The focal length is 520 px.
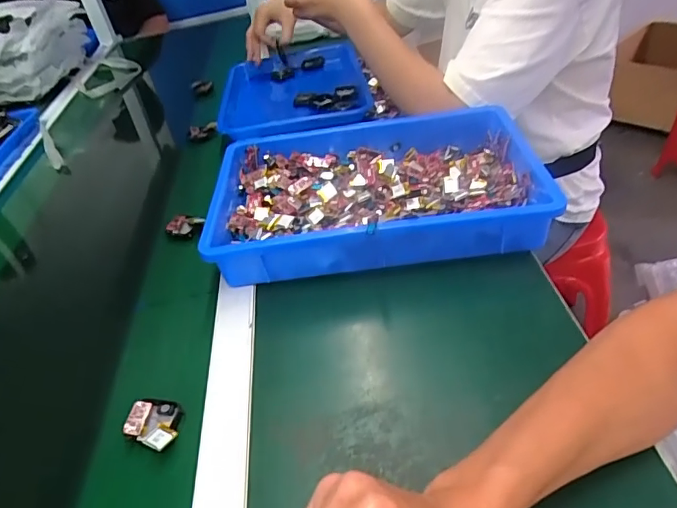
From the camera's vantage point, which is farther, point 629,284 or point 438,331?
point 629,284

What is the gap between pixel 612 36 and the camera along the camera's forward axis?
2.426ft

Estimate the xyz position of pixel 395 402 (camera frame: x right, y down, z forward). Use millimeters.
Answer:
(47, 123, 431)

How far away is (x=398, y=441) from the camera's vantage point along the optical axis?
0.405m

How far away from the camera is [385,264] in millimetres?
555

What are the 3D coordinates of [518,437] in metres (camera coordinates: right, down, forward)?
(0.115, 0.118, 0.335)

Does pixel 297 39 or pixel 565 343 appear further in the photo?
pixel 297 39

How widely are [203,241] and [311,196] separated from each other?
6.20 inches

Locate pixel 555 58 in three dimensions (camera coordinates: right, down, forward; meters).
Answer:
(0.295, -0.266, 0.709)

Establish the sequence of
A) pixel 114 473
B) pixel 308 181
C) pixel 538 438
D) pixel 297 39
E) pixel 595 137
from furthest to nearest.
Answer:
pixel 297 39, pixel 595 137, pixel 308 181, pixel 114 473, pixel 538 438

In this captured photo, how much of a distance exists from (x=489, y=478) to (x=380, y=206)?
35.6 centimetres

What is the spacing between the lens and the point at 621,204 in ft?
5.317

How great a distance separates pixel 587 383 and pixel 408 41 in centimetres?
100.3

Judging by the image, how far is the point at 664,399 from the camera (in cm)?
35.3

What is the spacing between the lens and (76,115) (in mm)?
1185

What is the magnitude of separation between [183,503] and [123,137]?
4.954ft

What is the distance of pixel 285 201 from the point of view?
638 mm

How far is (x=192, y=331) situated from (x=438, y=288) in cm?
26.0

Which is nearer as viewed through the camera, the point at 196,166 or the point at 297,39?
the point at 196,166

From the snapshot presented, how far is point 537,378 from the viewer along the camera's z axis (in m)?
0.427

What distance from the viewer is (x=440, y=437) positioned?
403 mm

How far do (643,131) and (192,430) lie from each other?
6.179 ft

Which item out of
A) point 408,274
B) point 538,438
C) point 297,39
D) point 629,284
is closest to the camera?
point 538,438
